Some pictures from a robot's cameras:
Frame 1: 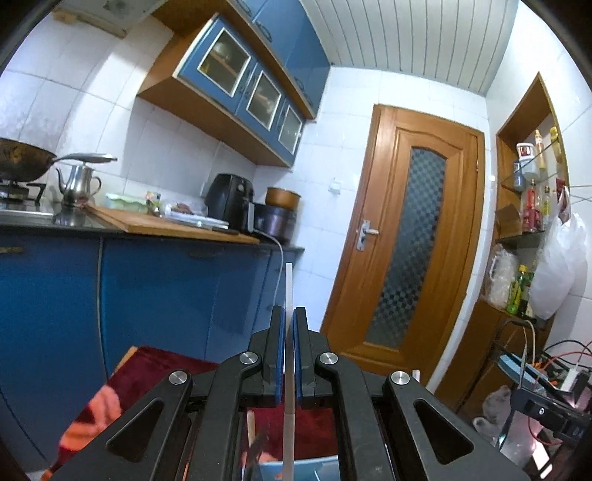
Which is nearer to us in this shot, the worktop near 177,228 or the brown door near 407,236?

the worktop

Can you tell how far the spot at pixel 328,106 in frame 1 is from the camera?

about 1.47 m

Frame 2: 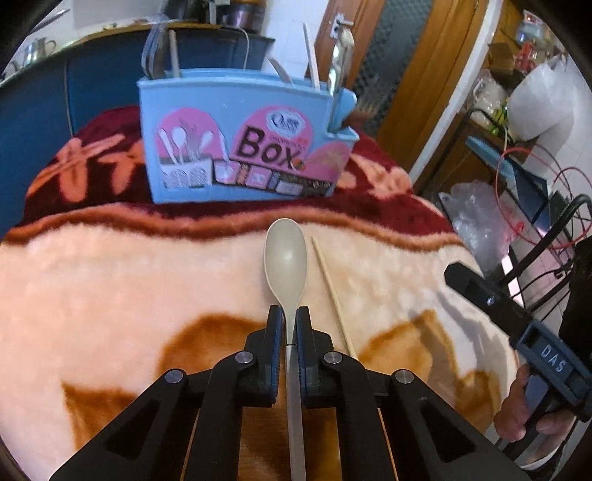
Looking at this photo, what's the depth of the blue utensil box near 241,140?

about 0.15 m

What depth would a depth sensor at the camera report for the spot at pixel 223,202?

about 0.19 m

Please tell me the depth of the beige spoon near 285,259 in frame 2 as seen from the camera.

about 0.13 m

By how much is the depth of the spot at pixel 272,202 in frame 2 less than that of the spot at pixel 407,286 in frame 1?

1.04 m

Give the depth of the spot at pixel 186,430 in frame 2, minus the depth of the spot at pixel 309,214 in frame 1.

-1.48 m

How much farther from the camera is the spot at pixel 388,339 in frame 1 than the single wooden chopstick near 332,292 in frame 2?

1.12 m

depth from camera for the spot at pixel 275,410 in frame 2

about 0.10 m

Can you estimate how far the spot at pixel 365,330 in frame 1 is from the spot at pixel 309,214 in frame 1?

about 0.84 m

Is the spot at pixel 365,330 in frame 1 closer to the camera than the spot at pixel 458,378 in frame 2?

no

